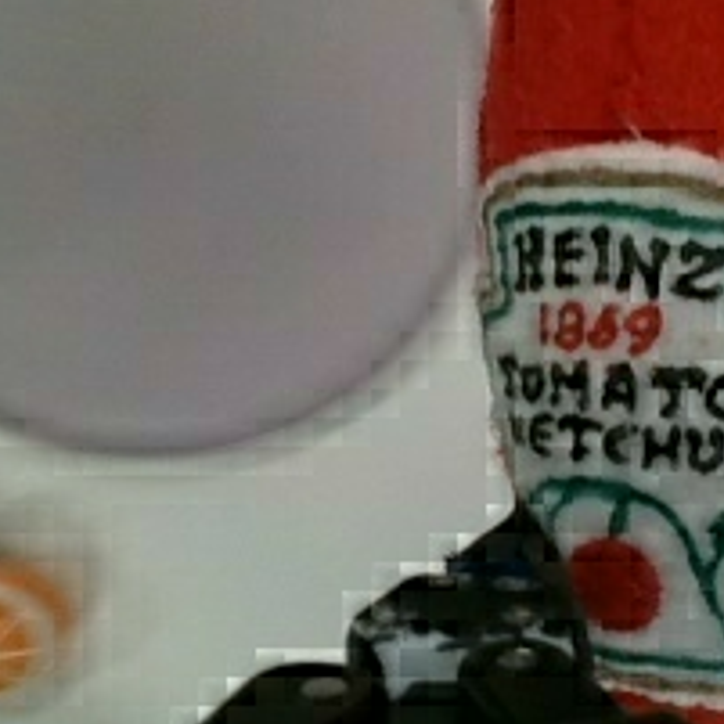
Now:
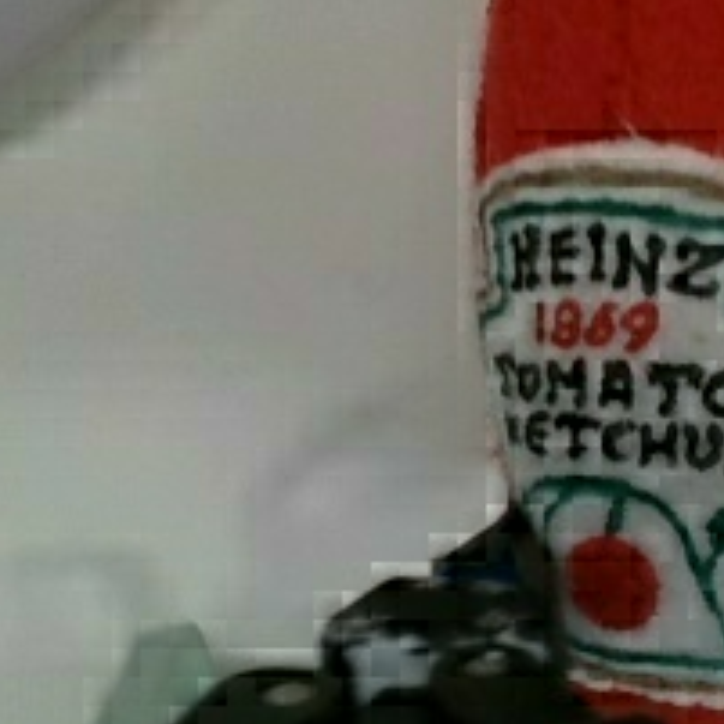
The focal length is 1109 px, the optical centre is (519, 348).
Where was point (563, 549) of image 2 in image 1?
moved
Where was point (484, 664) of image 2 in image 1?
on the gripper
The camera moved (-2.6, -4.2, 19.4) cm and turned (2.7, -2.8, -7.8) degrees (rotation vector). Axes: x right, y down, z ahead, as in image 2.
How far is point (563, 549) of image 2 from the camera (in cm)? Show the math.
Match in image 1: it moved, so can't triangulate
Depth by eye ≈ 14.2 cm
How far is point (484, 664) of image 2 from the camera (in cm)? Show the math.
Match in image 1: it moves with the camera, so can't triangulate
Depth by eye ≈ 10.9 cm
